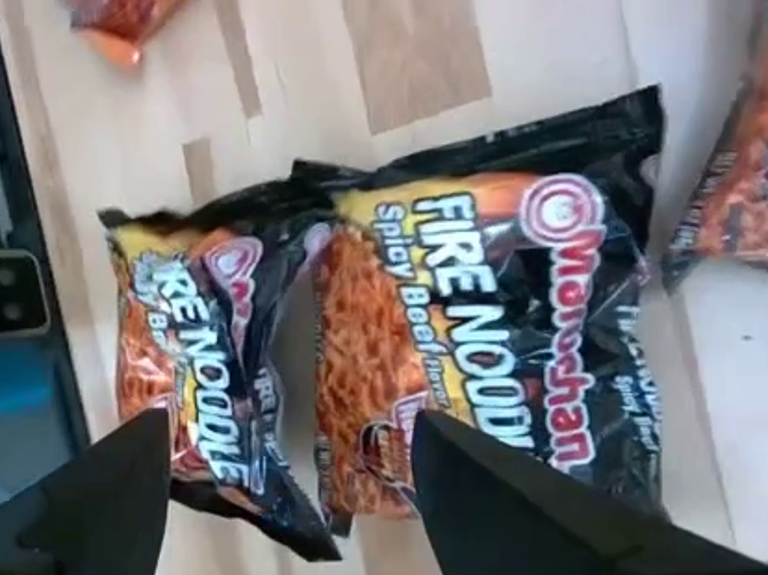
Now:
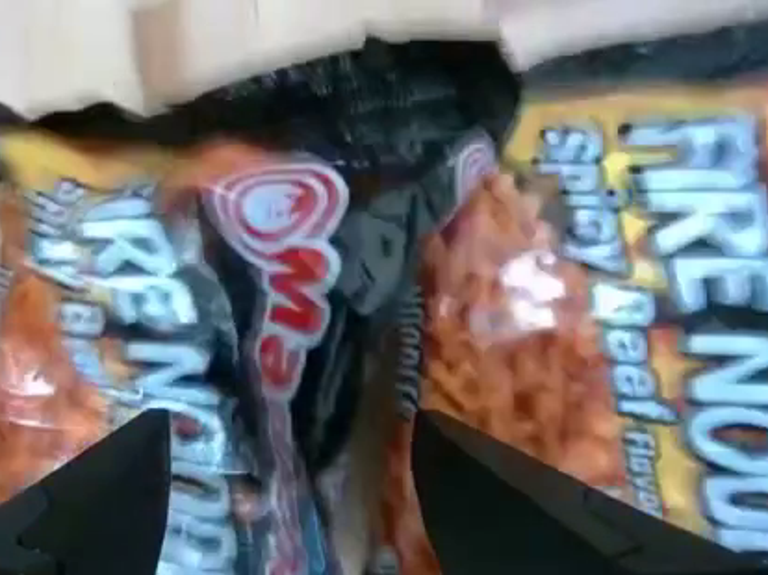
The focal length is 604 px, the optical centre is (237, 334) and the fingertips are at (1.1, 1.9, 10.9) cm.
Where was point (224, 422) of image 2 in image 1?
[227, 367]
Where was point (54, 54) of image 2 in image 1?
[145, 180]
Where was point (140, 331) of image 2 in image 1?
[184, 325]
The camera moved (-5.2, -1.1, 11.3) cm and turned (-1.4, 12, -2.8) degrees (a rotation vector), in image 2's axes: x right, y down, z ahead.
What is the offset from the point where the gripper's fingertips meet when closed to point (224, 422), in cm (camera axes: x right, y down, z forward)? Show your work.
In image 1: (227, 367)
Lens distortion: small
Without the rotation = (227, 367) rotated by (1.4, -12, 2.8) degrees = (97, 349)
Parallax in x = 97 − 224 = -127 px
Pixels from centre = 97 − 237 = -140 px
Depth = (focal length × move right − pixels from centre × move ahead) / parallax = (604 × (-5.2) − (-140) × 11.3) / (-127) = (-3140.8 − (-1582)) / (-127) = -1558.8 / (-127) = 12.3 cm
Right of the camera = (x − centre x) × depth / focal length = (224 − 237) × 12.3 / 604 = -0.3 cm
Down from the camera = (y − centre y) × depth / focal length = (422 − 334) × 12.3 / 604 = 1.8 cm
From the fingertips = (right, down, depth) − fingertips = (-0.3, 1.8, 12.3) − (1.1, 1.9, 10.9) = (-1.4, -0.1, 1.4) cm
Between the fingers? maybe
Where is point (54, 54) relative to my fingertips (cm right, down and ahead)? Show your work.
In image 1: (145, 180)
Lens distortion: small
Without the rotation = (145, 180) rotated by (1.4, -12, 2.8) degrees = (17, 147)
Parallax in y = 147 − 54 = 93 px
Pixels from centre = 147 − 334 = -187 px
Depth = (focal length × move down − pixels from centre × move ahead) / parallax = (604 × (-1.1) − (-187) × 11.3) / 93 = (-664.4 − (-2113.1)) / 93 = 1448.7 / 93 = 15.6 cm
Right of the camera = (x − centre x) × depth / focal length = (54 − 237) × 15.6 / 604 = -4.7 cm
Down from the camera = (y − centre y) × depth / focal length = (54 − 334) × 15.6 / 604 = -7.2 cm
From the fingertips = (right, down, depth) − fingertips = (-4.7, -7.2, 15.6) − (1.1, 1.9, 10.9) = (-5.8, -9.1, 4.7) cm
Between the fingers? no
